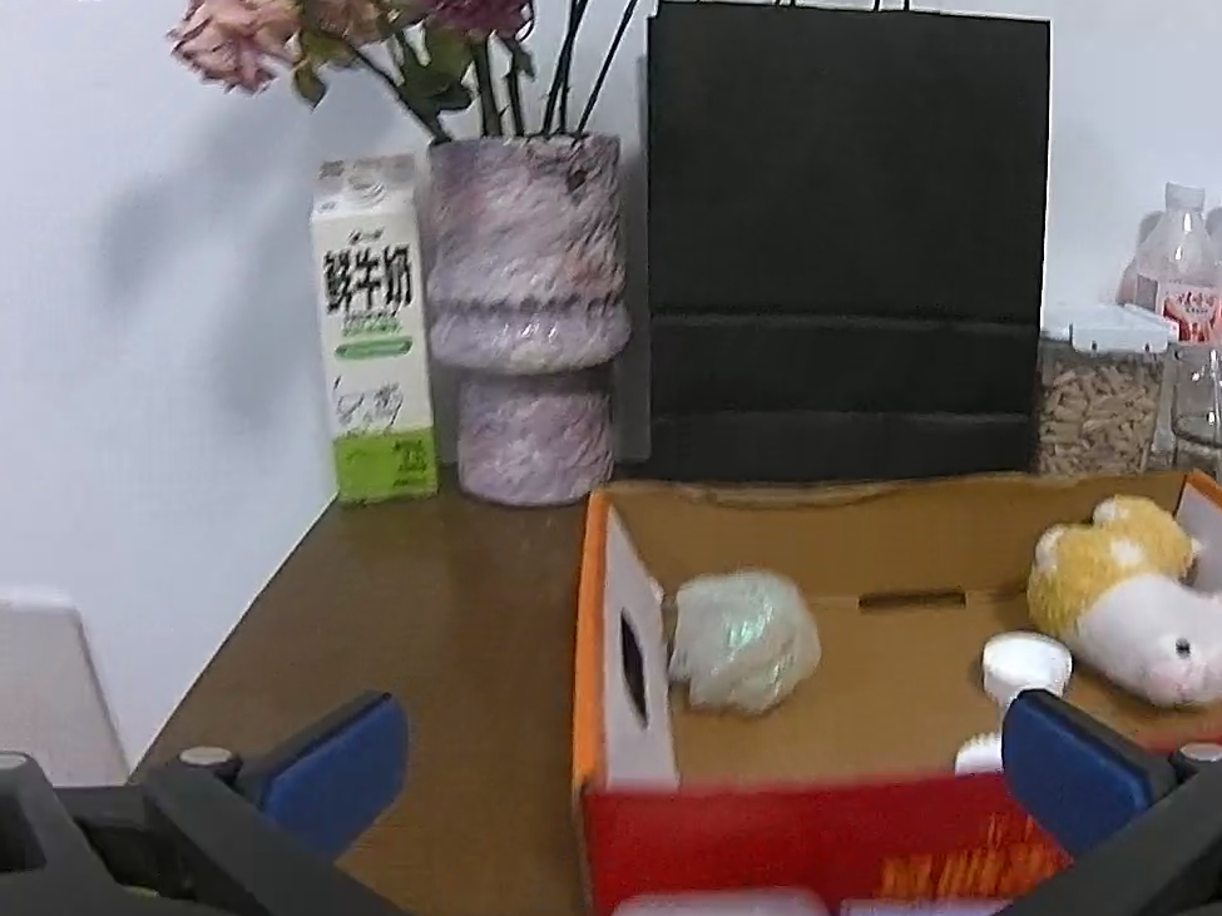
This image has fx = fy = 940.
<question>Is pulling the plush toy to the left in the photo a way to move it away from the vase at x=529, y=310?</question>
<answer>No.</answer>
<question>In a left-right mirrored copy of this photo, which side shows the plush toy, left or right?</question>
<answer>Left.</answer>
